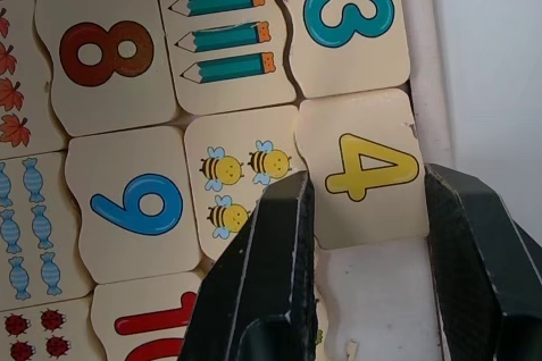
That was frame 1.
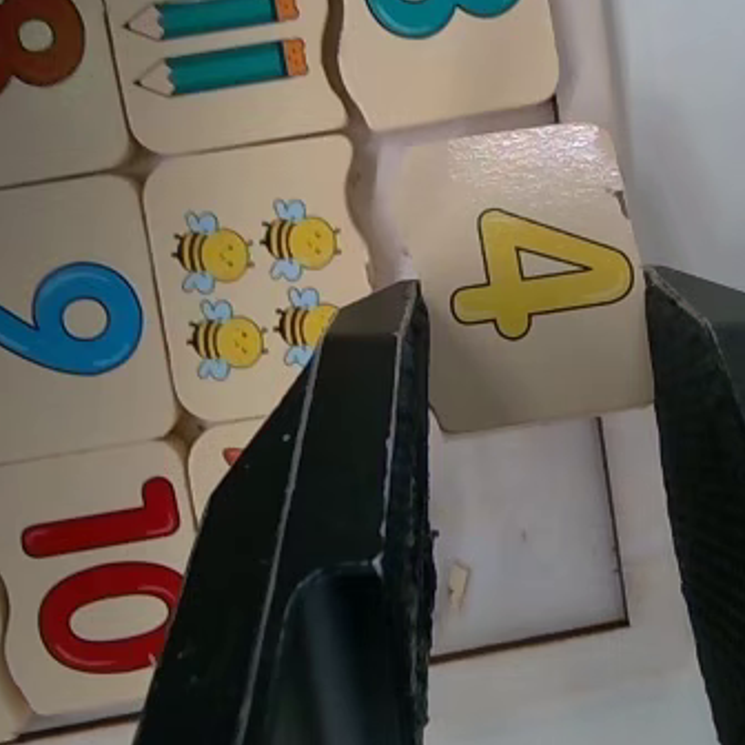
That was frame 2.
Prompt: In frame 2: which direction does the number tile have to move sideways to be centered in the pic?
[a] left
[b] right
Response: a

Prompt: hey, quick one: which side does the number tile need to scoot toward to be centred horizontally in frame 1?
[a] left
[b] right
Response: b

